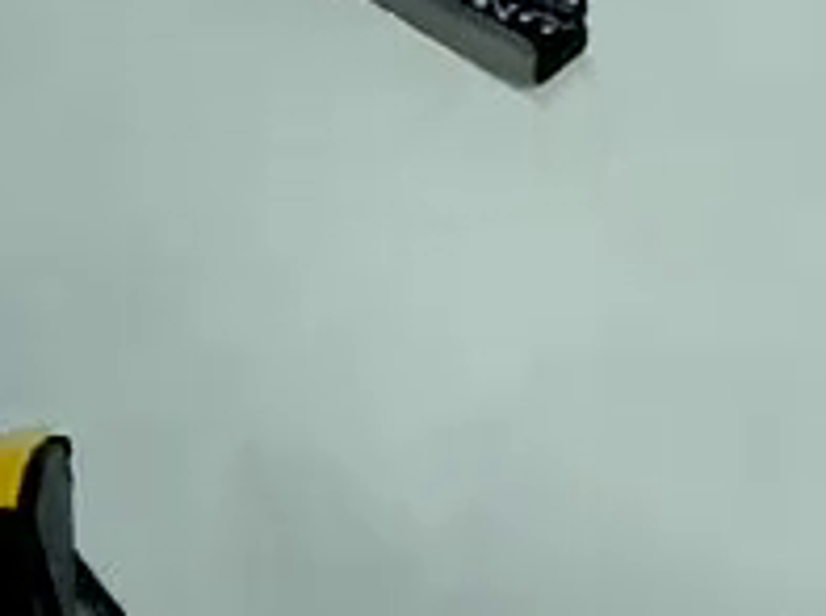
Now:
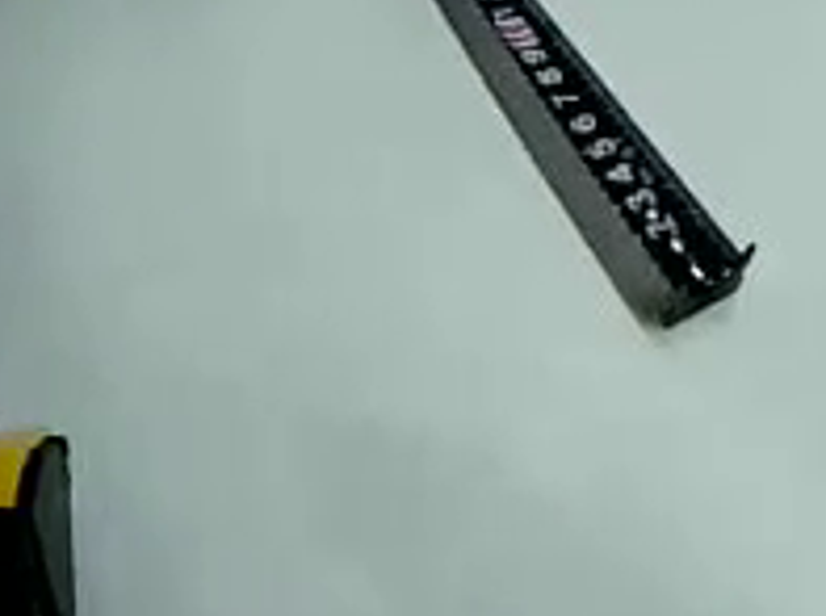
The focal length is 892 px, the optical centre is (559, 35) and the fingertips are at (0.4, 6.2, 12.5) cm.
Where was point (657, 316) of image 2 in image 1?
[527, 75]
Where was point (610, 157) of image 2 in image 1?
out of view
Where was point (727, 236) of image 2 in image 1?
out of view
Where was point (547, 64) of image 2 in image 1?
out of view
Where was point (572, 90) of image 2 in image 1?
out of view
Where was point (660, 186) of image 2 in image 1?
out of view
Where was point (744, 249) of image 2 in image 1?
[576, 1]
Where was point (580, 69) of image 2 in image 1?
out of view
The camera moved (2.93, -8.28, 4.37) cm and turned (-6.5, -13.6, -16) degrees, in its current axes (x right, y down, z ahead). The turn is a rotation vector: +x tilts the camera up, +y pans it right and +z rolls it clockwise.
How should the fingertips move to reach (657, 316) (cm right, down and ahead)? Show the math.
In image 1: (527, 75)
Lens distortion: small
With the camera's turn undone = (527, 75) rotated by (6.5, 13.6, 16) degrees = (743, -6)
Disparity in y = -6 − 316 = -322 px
Pixels from centre = -6 − 35 = -41 px
Depth = (focal length × move down − pixels from centre × move ahead) ÷ disparity = (892 × (-8.28) − (-41) × 4.37) ÷ (-322) = (-7385.76 − (-179.17)) ÷ (-322) = -7206.59 ÷ (-322) = 22.4 cm
Right of the camera ≈ 2.6 cm
Down from the camera ≈ 7.3 cm
From the fingertips = (right, down, depth) − fingertips = (2.6, 7.3, 22.4) − (0.4, 6.2, 12.5) = (2.2, 1.1, 9.9) cm
Would the fingertips close on that exact spot? no
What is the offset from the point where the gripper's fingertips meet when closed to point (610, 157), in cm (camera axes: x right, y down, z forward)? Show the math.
In image 1: out of view, so can't triangulate
Depth by eye ≈ 24.3 cm
Right of the camera = (x − centre x) × depth ÷ focal length = (610 − 559) × 24.3 ÷ 892 = 1.4 cm
Down from the camera = (y − centre y) × depth ÷ focal length = (157 − 35) × 24.3 ÷ 892 = 3.3 cm
From the fingertips = (right, down, depth) − fingertips = (1.4, 3.3, 24.3) − (0.4, 6.2, 12.5) = (1.0, -2.9, 11.8) cm
Would the fingertips close on that exact spot? no
